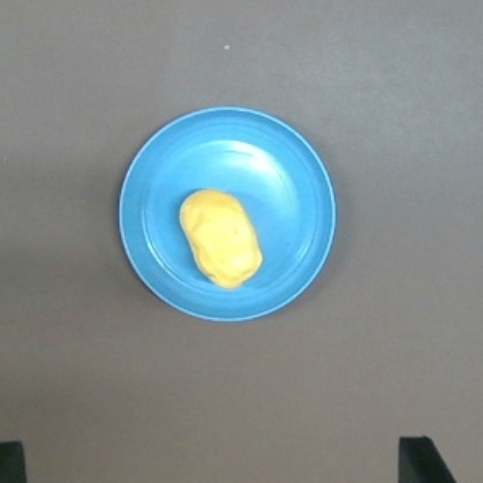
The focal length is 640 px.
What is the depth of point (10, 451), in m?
0.142
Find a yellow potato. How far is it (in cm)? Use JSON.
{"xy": [215, 223], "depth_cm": 55.2}
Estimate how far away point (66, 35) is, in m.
0.579
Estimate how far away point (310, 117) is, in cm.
59.0
